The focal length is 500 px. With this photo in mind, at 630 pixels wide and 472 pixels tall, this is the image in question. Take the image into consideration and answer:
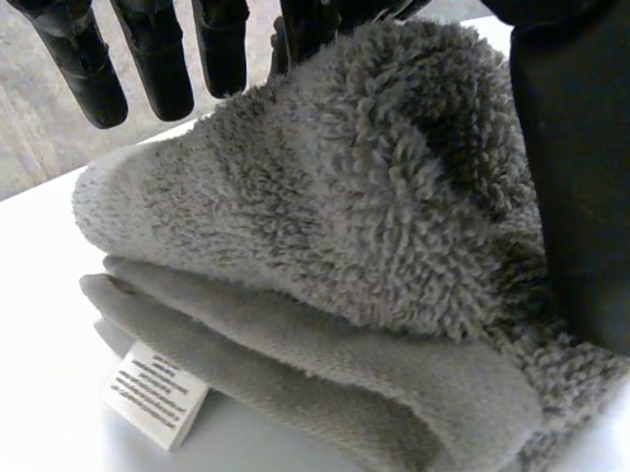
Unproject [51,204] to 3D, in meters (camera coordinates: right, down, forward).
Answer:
(-0.275, -0.032, 0.520)

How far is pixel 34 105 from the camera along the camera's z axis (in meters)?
0.56

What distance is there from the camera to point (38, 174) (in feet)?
1.87

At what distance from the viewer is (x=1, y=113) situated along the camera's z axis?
54.0cm

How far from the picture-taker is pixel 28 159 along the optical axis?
56.2cm

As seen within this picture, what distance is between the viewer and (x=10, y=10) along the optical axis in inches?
20.86

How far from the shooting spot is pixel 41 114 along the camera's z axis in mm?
563

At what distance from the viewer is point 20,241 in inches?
18.07

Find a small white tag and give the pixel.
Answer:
[155,396]

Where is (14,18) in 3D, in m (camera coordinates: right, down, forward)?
(-0.317, -0.230, 0.532)

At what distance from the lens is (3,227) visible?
1.613 ft
